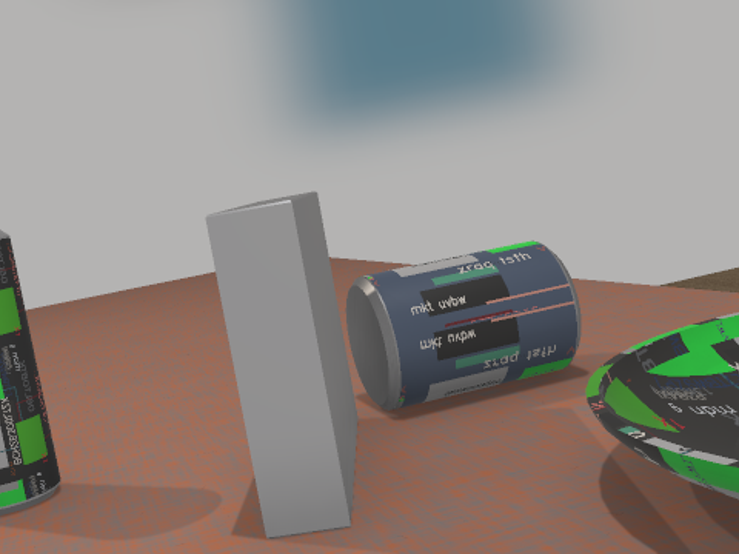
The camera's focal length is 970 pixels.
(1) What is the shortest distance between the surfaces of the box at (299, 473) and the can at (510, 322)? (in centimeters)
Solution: 1.3
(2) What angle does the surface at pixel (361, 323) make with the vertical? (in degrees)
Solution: 0
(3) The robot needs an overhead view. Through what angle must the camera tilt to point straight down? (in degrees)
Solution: 84
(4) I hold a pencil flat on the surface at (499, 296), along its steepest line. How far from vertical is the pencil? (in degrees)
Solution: 26
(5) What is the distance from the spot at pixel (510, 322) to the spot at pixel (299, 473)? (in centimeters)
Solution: 18.8
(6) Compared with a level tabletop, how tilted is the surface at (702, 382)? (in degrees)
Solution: 31
